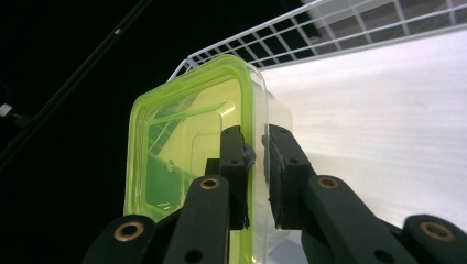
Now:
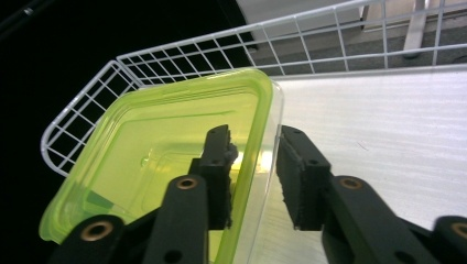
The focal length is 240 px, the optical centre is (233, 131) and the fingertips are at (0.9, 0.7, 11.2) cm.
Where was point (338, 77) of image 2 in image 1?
[398, 43]
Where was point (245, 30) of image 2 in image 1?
[298, 12]
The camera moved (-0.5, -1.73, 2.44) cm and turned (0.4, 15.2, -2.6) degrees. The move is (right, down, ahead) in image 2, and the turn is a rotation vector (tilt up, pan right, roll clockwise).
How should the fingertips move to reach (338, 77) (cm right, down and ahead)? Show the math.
In image 1: (398, 43)
Lens distortion: small
With the camera's turn undone = (398, 43) rotated by (-0.4, -15.2, 2.6) degrees = (320, 61)
Disparity in x = 320 − 338 = -18 px
Pixels from centre = 320 − 233 = 87 px
Depth = (focal length × move right − pixels from centre × move ahead) ÷ disparity = (240 × (-0.5) − 87 × 2.44) ÷ (-18) = (-120 − 212.28) ÷ (-18) = -332.28 ÷ (-18) = 18.5 cm
Right of the camera = (x − centre x) × depth ÷ focal length = (338 − 233) × 18.5 ÷ 240 = 8.1 cm
Down from the camera = (y − centre y) × depth ÷ focal length = (77 − 131) × 18.5 ÷ 240 = -4.2 cm
Offset = (right, down, depth) − fingertips = (8.1, -4.2, 18.5) − (0.9, 0.7, 11.2) = (7.2, -4.9, 7.3) cm
If I closed now, would that point be between the fingertips? no
